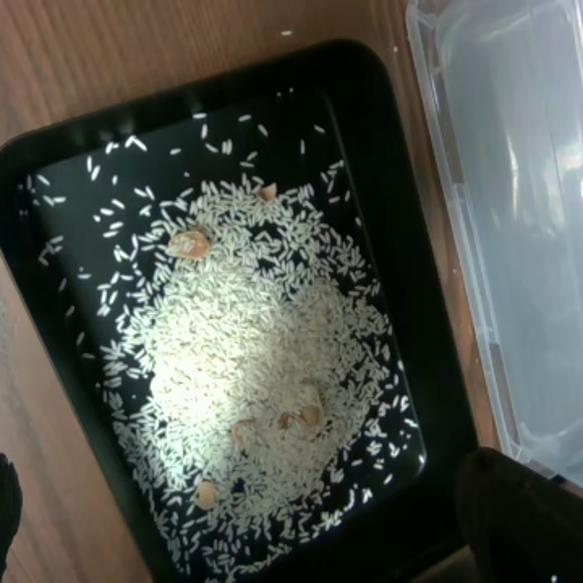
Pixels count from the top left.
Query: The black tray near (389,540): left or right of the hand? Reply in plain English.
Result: Going by the photo, right.
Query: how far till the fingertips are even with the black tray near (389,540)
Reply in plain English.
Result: Looks like 15 cm.
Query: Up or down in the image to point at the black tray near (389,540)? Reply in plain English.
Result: Go down.
